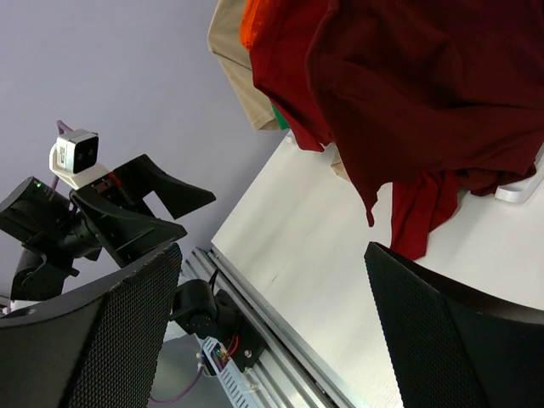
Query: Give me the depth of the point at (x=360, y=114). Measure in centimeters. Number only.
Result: 38.9
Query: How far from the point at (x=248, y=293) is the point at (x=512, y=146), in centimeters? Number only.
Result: 52.1
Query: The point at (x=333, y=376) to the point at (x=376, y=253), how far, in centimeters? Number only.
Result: 42.3
